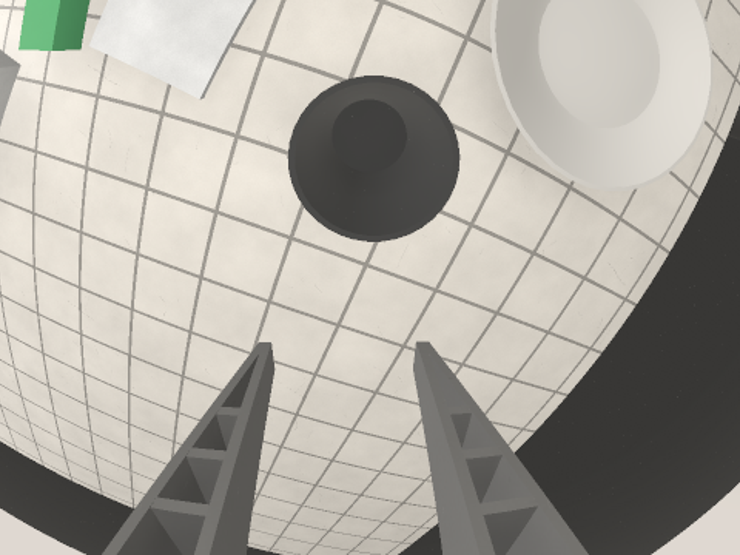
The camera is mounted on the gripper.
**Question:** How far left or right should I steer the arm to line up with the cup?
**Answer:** Right: 0.019 metres.

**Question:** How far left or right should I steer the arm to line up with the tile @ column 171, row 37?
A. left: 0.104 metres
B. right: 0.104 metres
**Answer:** A.

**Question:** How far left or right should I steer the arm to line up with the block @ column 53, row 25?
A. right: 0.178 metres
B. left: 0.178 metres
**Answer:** B.

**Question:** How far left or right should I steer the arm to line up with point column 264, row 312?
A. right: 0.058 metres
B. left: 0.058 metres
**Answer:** B.

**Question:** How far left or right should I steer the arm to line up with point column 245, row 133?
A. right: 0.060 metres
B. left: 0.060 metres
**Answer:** B.

